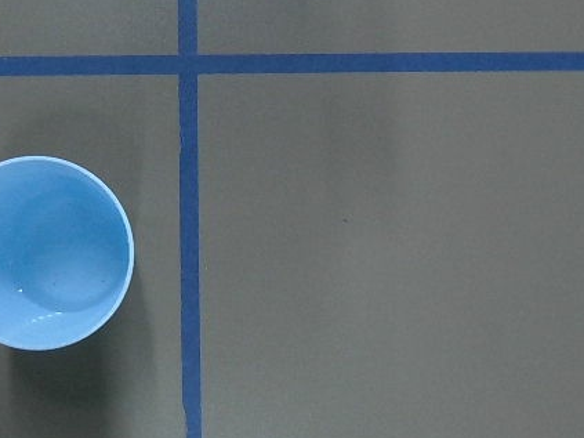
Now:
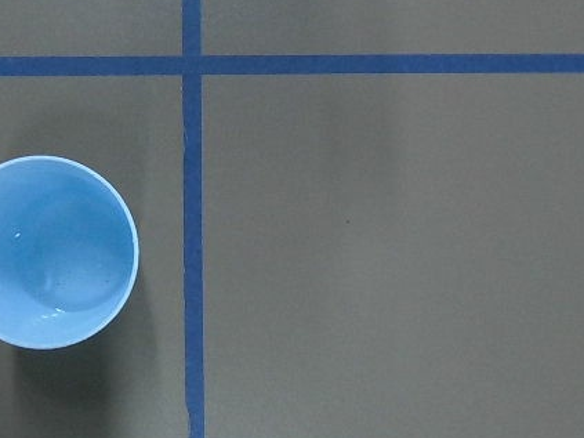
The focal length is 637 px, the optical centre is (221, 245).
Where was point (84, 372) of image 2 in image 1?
[81, 373]
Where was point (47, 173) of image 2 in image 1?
[42, 173]
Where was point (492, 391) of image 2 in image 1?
[490, 391]
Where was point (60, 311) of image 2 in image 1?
[55, 312]
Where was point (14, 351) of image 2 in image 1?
[10, 352]
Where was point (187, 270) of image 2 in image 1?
[183, 270]
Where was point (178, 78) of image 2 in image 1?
[175, 77]
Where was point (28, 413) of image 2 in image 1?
[24, 414]
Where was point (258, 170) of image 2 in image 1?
[255, 170]
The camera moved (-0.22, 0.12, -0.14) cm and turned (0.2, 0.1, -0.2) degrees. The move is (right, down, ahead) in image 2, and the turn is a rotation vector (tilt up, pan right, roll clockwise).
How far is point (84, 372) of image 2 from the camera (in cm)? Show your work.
In image 1: (81, 373)
Lens distortion: small
With the camera's turn undone = (81, 373) rotated by (-0.2, -0.1, 0.2) degrees = (79, 375)
Parallax in x = 79 - 84 = -5 px, too small to triangulate
Depth ≈ 34.1 cm
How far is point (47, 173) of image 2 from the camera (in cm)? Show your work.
In image 1: (42, 173)
Lens distortion: small
With the camera's turn undone = (42, 173) rotated by (-0.2, -0.1, 0.2) degrees = (41, 175)
Parallax in x = 41 - 47 = -6 px, too small to triangulate
Depth ≈ 27.6 cm
